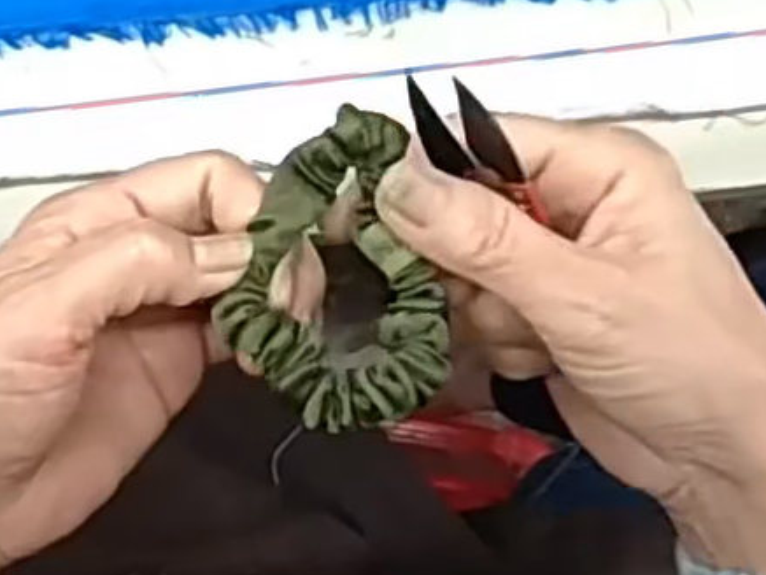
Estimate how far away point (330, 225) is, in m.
0.268
